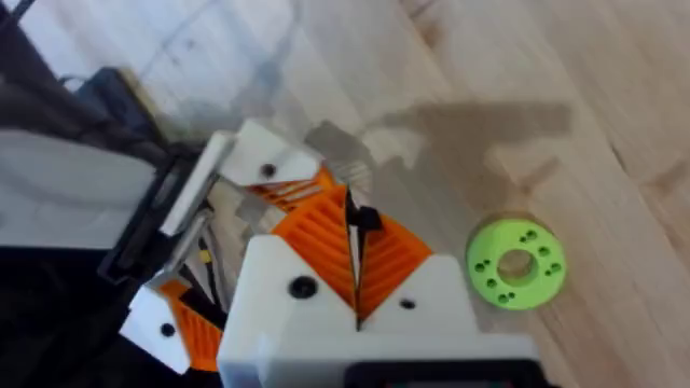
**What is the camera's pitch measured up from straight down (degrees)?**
15

